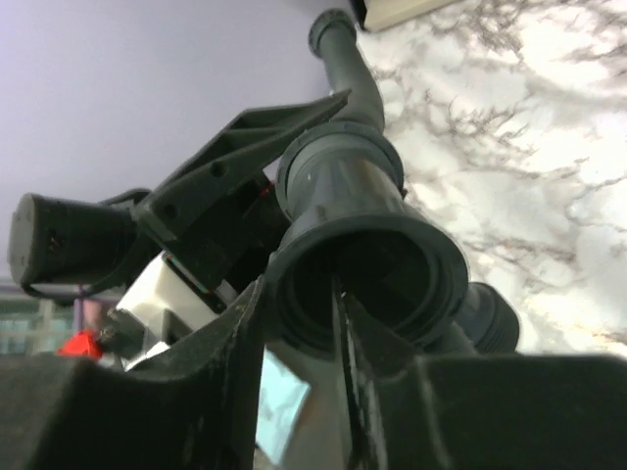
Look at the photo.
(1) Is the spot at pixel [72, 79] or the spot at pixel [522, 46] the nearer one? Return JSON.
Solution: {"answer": "spot at pixel [522, 46]"}
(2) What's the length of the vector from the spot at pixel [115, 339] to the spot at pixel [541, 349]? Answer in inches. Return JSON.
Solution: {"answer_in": 15.6}
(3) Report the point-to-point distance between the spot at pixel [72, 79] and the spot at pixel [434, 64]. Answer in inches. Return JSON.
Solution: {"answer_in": 21.3}
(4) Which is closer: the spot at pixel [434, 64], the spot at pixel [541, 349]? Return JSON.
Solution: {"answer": "spot at pixel [541, 349]"}
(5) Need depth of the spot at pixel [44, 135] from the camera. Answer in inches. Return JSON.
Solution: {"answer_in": 23.7}
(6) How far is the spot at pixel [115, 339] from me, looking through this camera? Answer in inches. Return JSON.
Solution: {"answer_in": 7.0}
